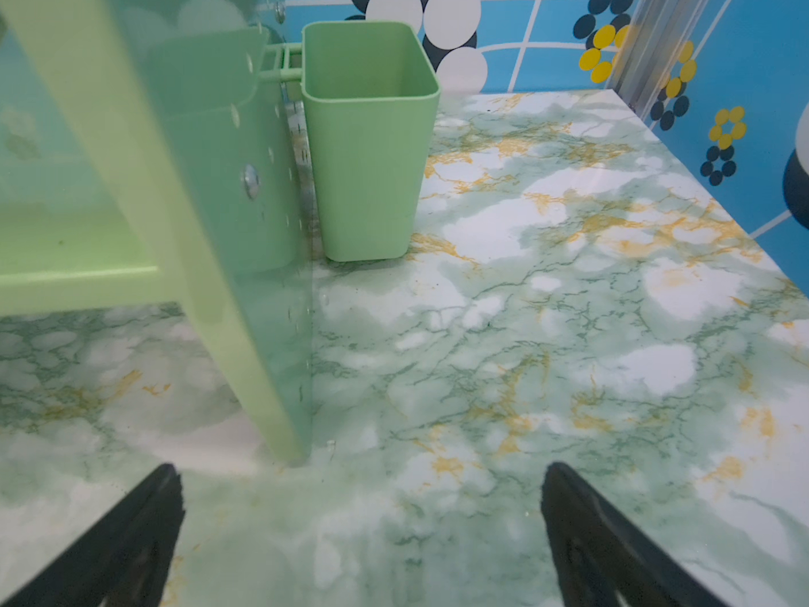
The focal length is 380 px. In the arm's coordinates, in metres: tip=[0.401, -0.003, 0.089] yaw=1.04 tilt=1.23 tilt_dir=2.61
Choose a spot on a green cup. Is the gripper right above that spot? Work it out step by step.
Green cup: pixel (366, 137)
Where the gripper would land: (359, 547)
Gap right in the picture: about 0.004 m
Gap up in the picture: about 0.129 m
Picture right, in the arm's axes = (cos(yaw), sin(yaw)) = (cos(1.04), sin(1.04)) = (0.506, 0.862)
Picture up, in the arm's axes = (-sin(yaw), cos(yaw)) = (-0.862, 0.506)
Move = gap right * picture right + gap up * picture up = 0.004 * (0.506, 0.862) + 0.129 * (-0.862, 0.506) = (-0.109, 0.069) m
New position = tip + move = (0.401, -0.003) + (-0.109, 0.069) = (0.292, 0.066) m
Distance to move = sqrt((-0.109)^2 + 0.069^2) = 0.129 m
Lined up (within 0.02 m)? 0.129 >= 0.02, so no
